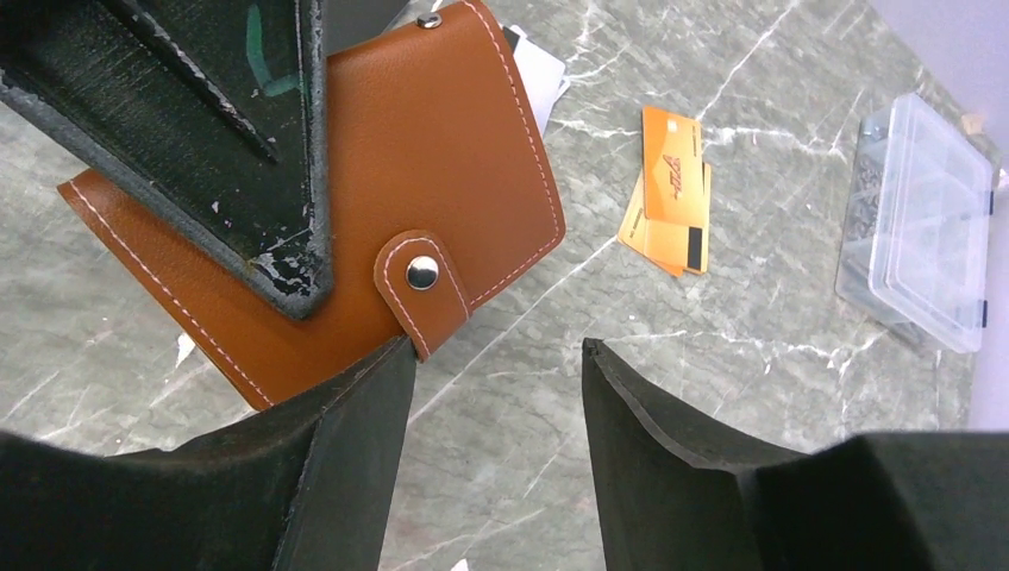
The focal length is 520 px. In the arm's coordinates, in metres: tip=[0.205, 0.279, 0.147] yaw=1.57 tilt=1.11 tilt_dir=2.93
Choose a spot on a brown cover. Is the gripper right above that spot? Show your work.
Brown cover: at (443, 193)
Going straight down, the gripper lands at: (403, 365)
Offset right in the picture ≈ -0.019 m (as if seen from straight overhead; perspective puts the point's pixel right of the landing spot)
Offset up in the picture ≈ 0.040 m
Picture right, in the arm's axes = (cos(yaw), sin(yaw)) = (cos(1.57), sin(1.57)) = (0.001, 1.000)
Picture up, in the arm's axes = (-sin(yaw), cos(yaw)) = (-1.000, 0.001)
Move = offset right × picture right + offset up × picture up = -0.019 × (0.001, 1.000) + 0.040 × (-1.000, 0.001) = (-0.040, -0.019) m
New position = tip + move = (0.205, 0.279) + (-0.040, -0.019) = (0.165, 0.260) m
Length of the move = √((-0.040)² + (-0.019)²) = 0.044 m
Lined up (within 0.02 m)? 0.044 ≥ 0.02, so no
